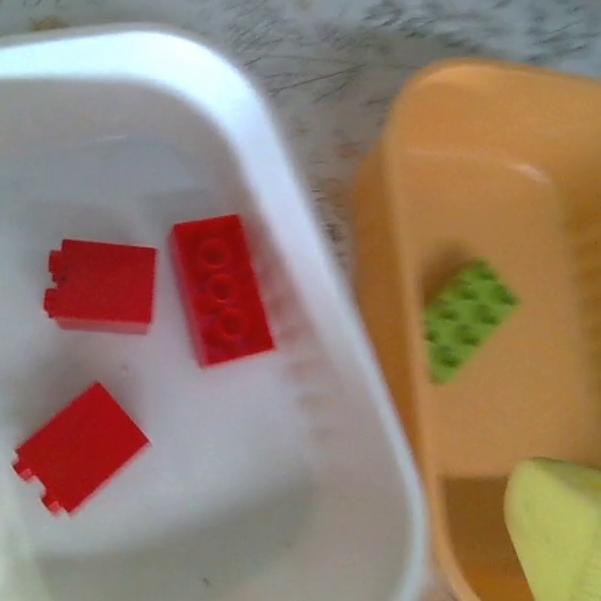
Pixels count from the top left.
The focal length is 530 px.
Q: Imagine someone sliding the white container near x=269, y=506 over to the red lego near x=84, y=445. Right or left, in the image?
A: left
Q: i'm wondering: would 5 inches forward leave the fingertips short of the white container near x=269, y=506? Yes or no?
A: no
